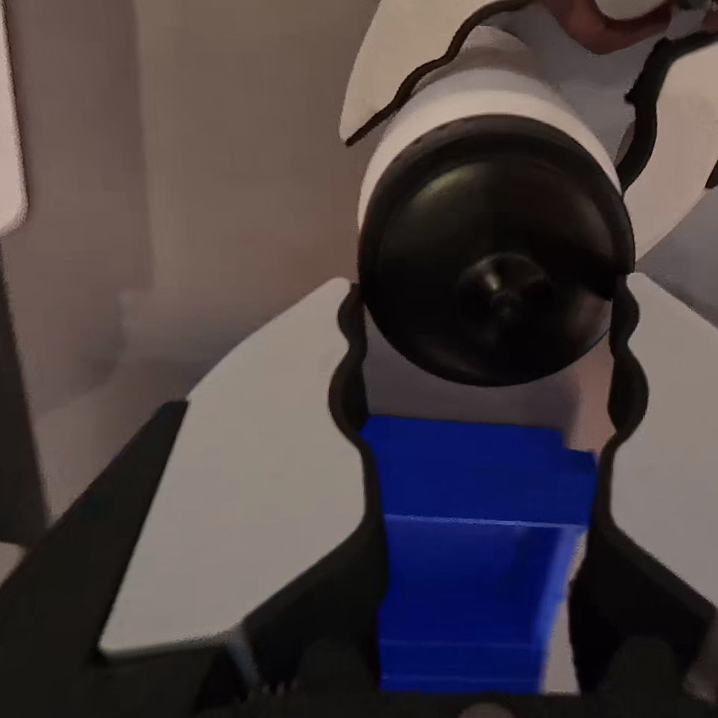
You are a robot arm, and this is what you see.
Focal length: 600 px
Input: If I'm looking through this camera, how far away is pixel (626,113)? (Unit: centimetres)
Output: ~29.4 centimetres
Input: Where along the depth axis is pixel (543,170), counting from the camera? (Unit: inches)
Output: ~4.7 inches
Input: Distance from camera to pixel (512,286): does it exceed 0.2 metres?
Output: No
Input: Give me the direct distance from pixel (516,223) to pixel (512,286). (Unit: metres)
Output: ~0.014 metres
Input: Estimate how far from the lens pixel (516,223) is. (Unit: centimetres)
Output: ~12.2 centimetres
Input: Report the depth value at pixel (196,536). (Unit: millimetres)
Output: ~78 millimetres
